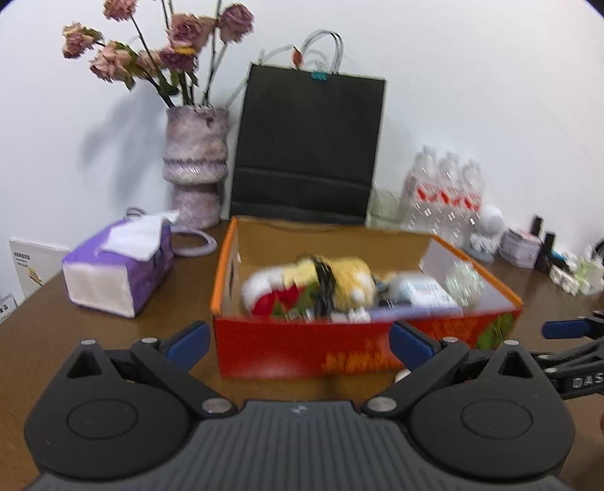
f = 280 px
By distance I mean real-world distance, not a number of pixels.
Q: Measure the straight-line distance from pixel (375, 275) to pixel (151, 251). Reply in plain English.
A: A straight line from pixel (375, 275) to pixel (151, 251) would be 33.4 centimetres long.
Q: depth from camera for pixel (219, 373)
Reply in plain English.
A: Pixel (219, 373) sits 22.4 centimetres from the camera.
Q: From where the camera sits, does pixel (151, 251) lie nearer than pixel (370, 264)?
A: yes
